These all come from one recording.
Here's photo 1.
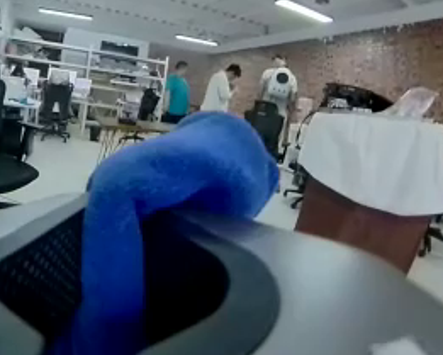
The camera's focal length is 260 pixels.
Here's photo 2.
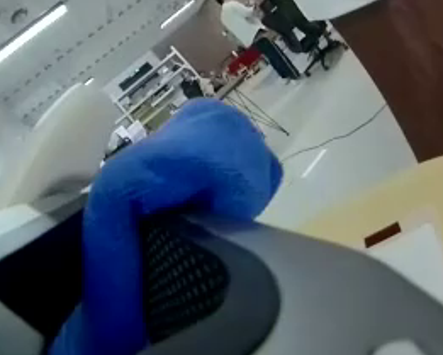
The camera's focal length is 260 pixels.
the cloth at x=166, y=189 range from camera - 0.09 meters
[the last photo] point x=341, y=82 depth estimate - 2.61 meters
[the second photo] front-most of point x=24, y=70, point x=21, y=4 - point x=21, y=4
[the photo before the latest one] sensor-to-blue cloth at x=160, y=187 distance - 0.09 meters
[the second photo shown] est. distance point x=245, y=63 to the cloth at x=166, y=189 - 4.67 meters
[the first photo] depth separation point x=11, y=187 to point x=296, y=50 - 3.75 meters
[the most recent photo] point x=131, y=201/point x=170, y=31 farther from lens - point x=170, y=31
